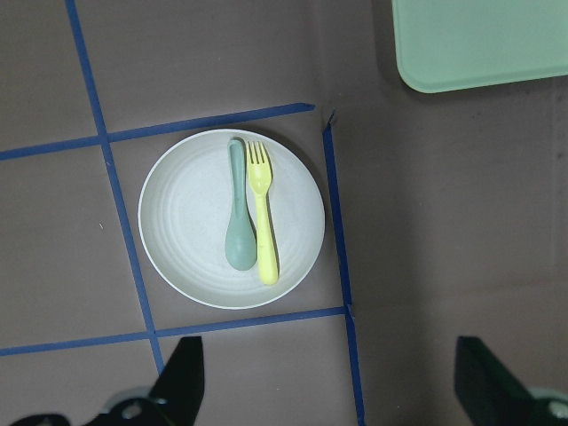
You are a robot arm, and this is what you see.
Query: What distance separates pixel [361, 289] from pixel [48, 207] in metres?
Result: 0.370 m or so.
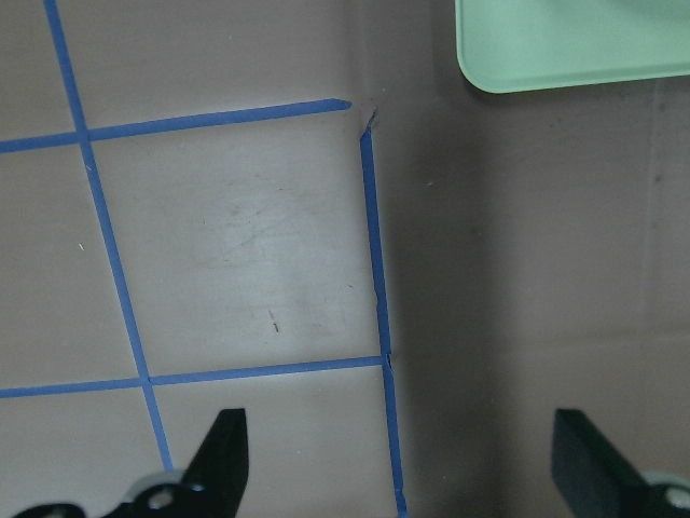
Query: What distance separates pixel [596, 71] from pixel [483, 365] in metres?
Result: 0.275 m or so.
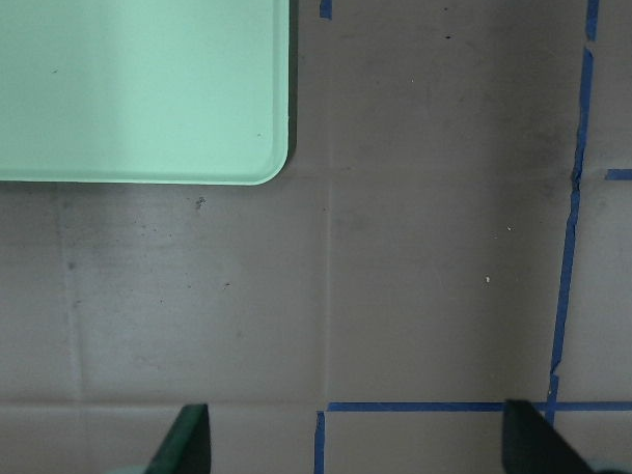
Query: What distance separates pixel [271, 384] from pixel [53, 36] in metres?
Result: 0.381 m or so.
